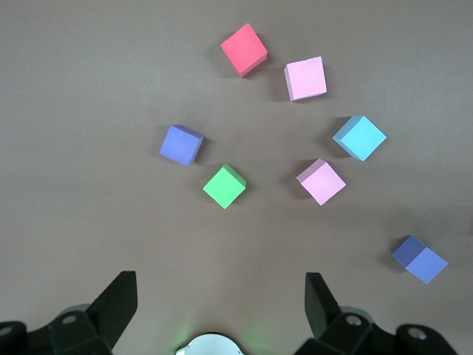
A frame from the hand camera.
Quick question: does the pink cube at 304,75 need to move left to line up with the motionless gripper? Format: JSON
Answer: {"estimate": true}
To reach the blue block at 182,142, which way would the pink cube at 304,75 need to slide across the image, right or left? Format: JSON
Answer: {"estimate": "left"}
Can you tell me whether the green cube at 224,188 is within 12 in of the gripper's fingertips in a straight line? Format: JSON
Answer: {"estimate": false}
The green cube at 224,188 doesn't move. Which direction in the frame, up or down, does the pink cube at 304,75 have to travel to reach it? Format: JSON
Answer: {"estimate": "down"}
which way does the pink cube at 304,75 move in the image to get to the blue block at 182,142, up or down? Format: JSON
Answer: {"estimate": "down"}
